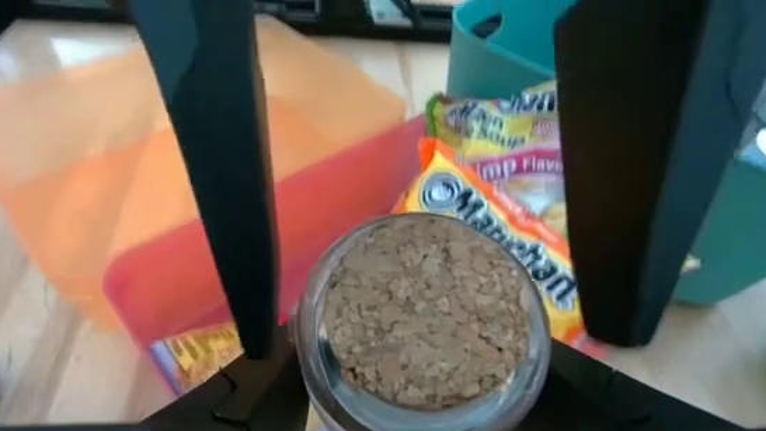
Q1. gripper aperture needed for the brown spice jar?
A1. 0.029 metres.

